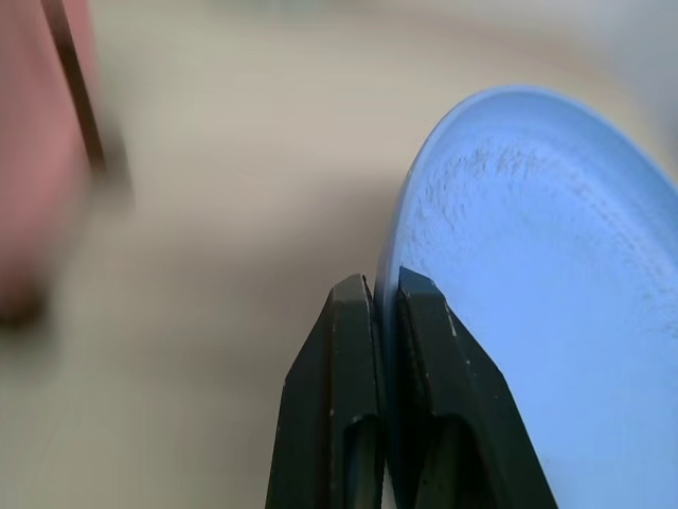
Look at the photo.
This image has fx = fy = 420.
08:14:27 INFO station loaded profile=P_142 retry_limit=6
Input: Which sits further from the lens, pixel (x=599, y=293) or pixel (x=351, y=318)?
Output: Pixel (x=599, y=293).
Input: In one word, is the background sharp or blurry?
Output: Blurry
Input: What distance separates the blue plate seen at (x=540, y=308) from the camera? Use mm.
Output: About 143 mm.
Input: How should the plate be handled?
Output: Keep a firm grip on its rim and move it slowly so it doesn't slip or tilt.
Input: How far does the camera sit from pixel (x=640, y=282)? Use mm.
Output: About 183 mm.
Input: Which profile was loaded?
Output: P_142
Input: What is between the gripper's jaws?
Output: The rim of a blue plate is between the gripper's jaws.
